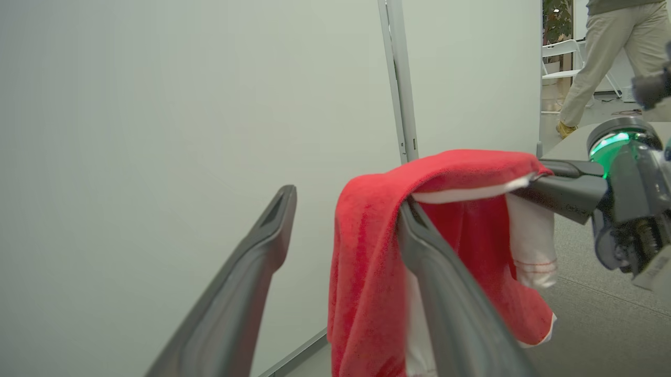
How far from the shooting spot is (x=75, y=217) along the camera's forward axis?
38.2cm

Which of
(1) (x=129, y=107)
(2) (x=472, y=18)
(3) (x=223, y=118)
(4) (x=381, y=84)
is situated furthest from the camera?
(2) (x=472, y=18)

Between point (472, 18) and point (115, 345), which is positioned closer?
point (115, 345)

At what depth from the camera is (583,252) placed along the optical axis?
1.363 feet

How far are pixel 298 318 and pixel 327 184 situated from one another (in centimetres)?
35.5

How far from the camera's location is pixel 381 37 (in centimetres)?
64.4

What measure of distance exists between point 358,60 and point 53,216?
652 millimetres

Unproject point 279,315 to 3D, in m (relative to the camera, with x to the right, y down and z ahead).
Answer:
(-0.137, 0.333, 0.619)

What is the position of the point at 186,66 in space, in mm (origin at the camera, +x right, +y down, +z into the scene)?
(-253, -193, 425)

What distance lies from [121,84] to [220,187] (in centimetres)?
22.8

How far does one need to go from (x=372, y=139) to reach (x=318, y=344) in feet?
2.03

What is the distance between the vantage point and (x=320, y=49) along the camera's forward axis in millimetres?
556

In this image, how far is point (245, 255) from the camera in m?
0.07

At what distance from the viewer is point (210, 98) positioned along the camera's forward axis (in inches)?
18.00

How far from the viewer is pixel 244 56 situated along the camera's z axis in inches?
18.58

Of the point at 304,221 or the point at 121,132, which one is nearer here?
the point at 121,132

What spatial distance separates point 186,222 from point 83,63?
29.5 centimetres

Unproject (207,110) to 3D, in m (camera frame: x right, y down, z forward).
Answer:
(-0.232, -0.126, 0.458)

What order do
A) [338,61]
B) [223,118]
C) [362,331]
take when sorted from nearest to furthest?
[362,331], [223,118], [338,61]

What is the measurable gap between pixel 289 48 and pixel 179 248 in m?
0.45

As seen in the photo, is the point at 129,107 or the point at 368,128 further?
the point at 368,128

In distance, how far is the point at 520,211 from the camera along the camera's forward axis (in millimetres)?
171

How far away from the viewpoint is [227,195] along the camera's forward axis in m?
0.51
